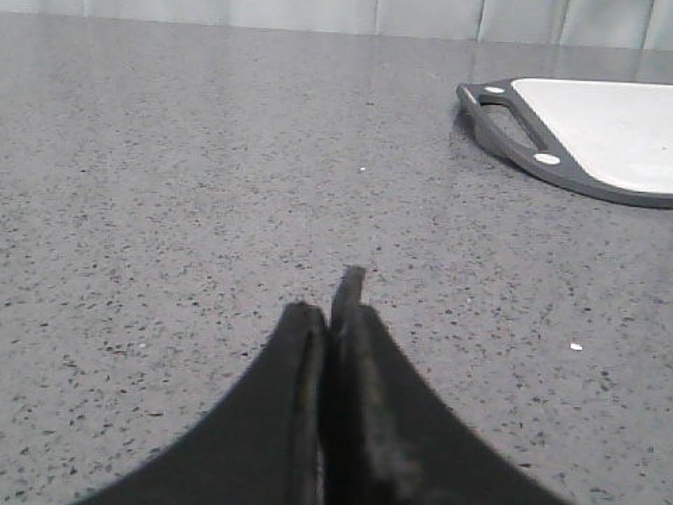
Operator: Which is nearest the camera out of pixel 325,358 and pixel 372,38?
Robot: pixel 325,358
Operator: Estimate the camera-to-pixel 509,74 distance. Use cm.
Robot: 61.8
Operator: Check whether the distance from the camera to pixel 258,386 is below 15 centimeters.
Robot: Yes
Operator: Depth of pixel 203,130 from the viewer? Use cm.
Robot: 44.3
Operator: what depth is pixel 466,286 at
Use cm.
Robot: 29.3
